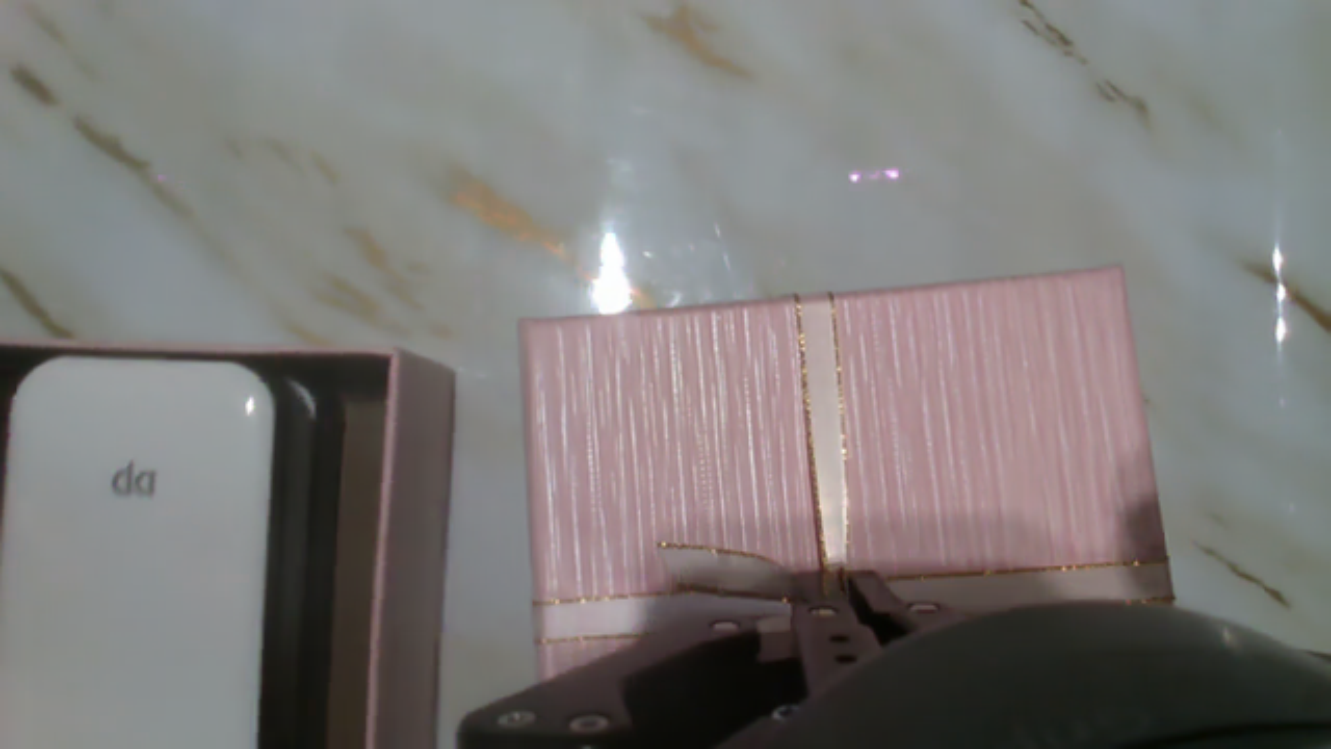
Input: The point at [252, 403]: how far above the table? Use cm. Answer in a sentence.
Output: Relative to the table, the height of the point at [252, 403] is 7.1cm.
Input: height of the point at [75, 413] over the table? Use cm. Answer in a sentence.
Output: Relative to the table, the height of the point at [75, 413] is 7.4cm.
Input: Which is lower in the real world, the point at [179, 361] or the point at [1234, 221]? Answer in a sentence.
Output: Of the point at [179, 361] and the point at [1234, 221], the point at [1234, 221] is lower.
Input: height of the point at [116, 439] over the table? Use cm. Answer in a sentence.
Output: The point at [116, 439] is 7.4cm above the table.
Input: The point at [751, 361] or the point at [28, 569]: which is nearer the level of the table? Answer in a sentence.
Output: Of the point at [751, 361] and the point at [28, 569], the point at [28, 569] is lower.
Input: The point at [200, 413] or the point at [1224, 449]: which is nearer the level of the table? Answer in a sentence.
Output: Of the point at [200, 413] and the point at [1224, 449], the point at [1224, 449] is lower.
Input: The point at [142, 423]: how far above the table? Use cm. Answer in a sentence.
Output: Measured up from the table, the point at [142, 423] is at 7.4cm.
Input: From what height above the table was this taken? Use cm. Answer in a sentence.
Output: The lens's height over the table is 34.1cm.
